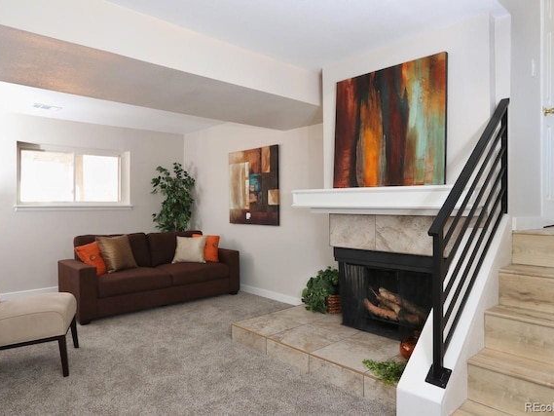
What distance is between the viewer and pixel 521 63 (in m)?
2.48

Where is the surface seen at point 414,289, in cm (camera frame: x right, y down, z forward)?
(106, 63, 301)

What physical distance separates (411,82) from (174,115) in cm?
309

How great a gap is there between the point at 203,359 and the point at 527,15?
329cm

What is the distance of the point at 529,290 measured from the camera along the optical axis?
83.3 inches

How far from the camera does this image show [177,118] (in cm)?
501

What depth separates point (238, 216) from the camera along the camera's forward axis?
5248 millimetres

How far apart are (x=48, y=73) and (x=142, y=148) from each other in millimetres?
3287

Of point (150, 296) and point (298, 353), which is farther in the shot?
point (150, 296)

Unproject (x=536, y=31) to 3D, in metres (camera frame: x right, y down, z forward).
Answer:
(1.79, -1.21, 2.69)

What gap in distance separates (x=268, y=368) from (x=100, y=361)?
4.19ft

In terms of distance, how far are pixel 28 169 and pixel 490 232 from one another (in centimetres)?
525

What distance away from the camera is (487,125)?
2222 millimetres

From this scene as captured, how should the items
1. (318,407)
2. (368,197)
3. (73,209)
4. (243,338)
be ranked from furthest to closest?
(73,209) > (243,338) > (368,197) > (318,407)

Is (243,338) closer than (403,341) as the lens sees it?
No

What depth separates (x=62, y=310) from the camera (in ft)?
8.86

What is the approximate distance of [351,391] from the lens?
2414 millimetres

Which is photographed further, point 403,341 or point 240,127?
point 240,127

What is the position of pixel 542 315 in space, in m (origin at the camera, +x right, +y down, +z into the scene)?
(1.36, 0.55, 2.00)

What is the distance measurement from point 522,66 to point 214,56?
2.02 m

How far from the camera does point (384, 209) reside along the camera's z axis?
2692 mm

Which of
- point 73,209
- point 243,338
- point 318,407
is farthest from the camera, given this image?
point 73,209

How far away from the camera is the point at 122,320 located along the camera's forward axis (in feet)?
13.2
